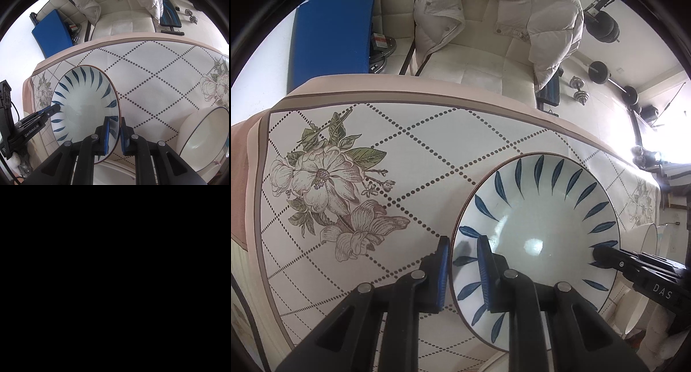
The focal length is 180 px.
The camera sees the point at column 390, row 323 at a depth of 4.7 cm.
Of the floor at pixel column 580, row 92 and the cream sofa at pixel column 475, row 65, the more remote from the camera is the floor.
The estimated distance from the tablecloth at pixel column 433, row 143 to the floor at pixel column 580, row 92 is 150.4 cm.
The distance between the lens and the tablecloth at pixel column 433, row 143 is 15.4 cm.
